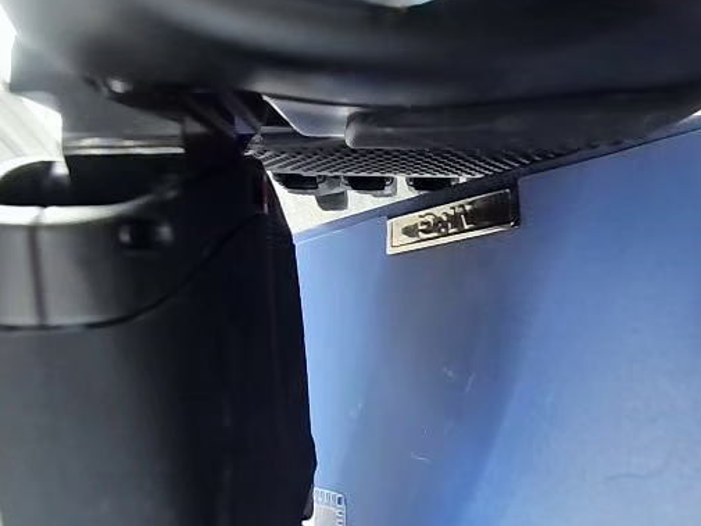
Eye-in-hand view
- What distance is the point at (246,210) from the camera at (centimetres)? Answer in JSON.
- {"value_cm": 5.3}
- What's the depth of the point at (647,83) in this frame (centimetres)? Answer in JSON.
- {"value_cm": 4.8}
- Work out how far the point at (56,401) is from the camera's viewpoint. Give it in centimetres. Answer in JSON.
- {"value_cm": 4.6}
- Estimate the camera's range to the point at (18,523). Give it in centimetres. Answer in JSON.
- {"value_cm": 5.1}
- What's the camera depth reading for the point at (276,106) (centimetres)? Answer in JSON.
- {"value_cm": 4.7}
